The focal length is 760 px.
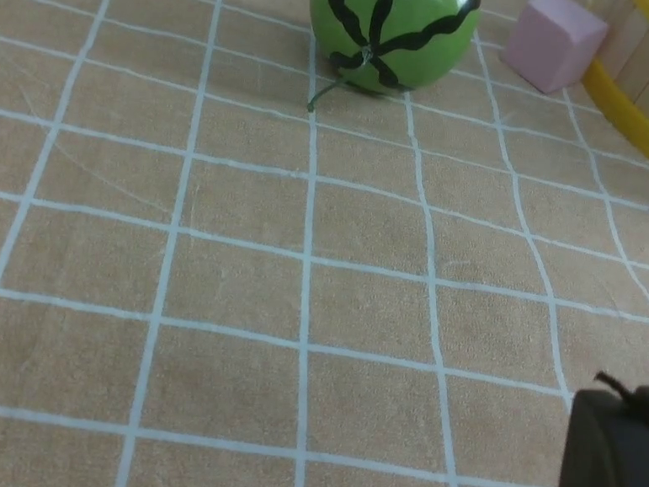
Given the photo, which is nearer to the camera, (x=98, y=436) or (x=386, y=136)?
(x=98, y=436)

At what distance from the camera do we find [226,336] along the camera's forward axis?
0.761 feet

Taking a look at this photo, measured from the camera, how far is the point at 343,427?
22.3cm

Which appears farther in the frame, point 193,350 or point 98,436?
point 193,350

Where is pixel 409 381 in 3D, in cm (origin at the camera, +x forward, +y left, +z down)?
(24.3, -2.7, 4.4)

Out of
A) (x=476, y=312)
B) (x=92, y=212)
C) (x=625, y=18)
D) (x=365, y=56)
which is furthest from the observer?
(x=625, y=18)

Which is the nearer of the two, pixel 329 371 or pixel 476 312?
pixel 329 371

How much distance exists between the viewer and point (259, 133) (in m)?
0.307

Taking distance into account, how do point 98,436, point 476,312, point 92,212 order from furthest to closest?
point 476,312 → point 92,212 → point 98,436

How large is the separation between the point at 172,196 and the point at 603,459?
19.8 centimetres

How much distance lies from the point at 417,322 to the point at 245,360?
0.216 ft

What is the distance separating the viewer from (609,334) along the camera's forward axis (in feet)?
0.951

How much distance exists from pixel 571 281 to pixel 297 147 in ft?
0.401

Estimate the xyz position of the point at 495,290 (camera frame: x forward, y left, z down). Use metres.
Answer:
(0.286, -0.064, 0.018)

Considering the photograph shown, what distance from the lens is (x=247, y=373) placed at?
0.740 ft

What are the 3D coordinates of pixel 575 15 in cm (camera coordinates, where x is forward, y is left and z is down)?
(40.2, -13.1, -11.9)

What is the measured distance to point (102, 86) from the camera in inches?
11.64

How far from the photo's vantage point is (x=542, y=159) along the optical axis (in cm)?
36.2

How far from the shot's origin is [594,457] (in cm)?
10.0

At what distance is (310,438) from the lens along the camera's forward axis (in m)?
0.217

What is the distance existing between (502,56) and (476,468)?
26.1cm

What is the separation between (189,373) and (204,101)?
13.1 centimetres

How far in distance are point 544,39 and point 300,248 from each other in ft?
0.681
